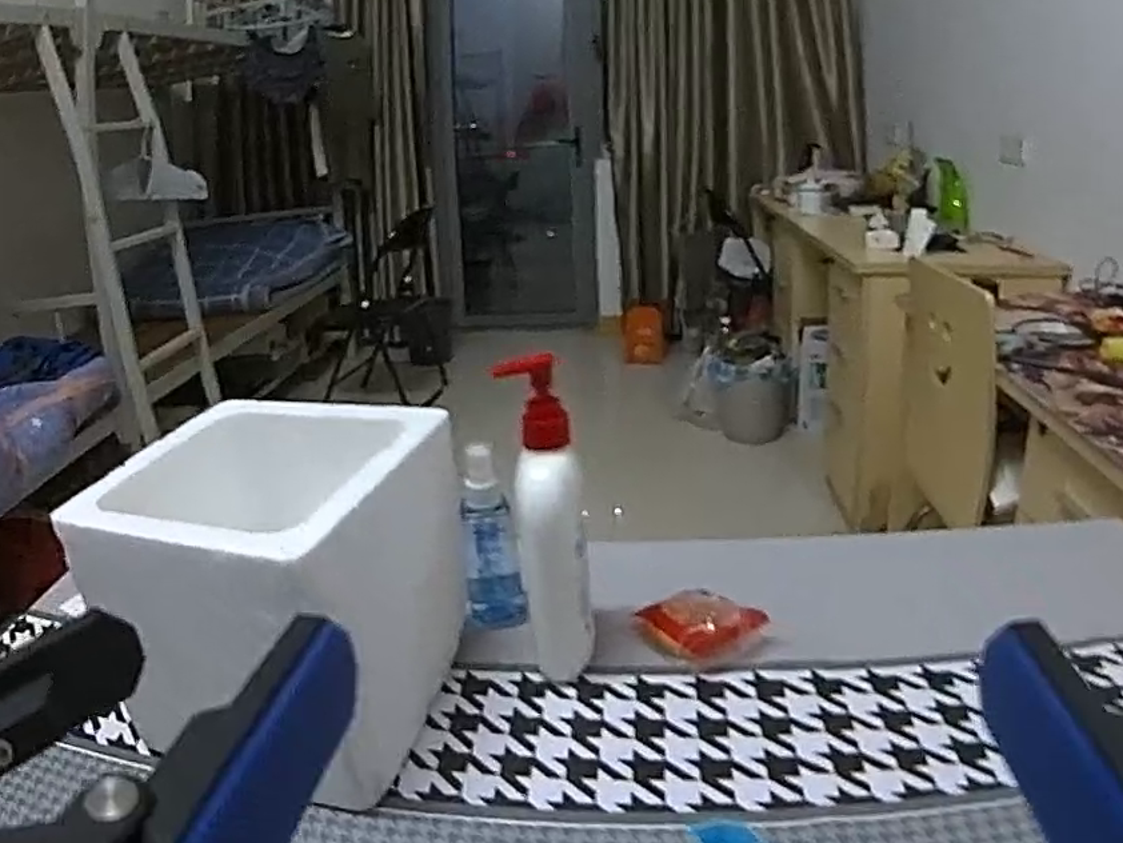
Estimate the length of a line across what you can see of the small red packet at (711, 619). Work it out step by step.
Real size ≈ 6.3 cm
Edge pixels: (654, 644), (744, 605)
Size in pixels = √((744 - 654)² + (644 - 605)²) = 98 px
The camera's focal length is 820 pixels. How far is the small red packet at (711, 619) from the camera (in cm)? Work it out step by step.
Distance from the camera = focal length × real size / size in pixels = 820 × 6.3 / 98 = 52.7 cm
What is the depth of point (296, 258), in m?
3.260
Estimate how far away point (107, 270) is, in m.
1.594
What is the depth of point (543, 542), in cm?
45.3
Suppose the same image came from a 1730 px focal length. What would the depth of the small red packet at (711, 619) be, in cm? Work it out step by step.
Distance from the camera = focal length × real size / size in pixels = 1730 × 6.3 / 98 = 111.2 cm
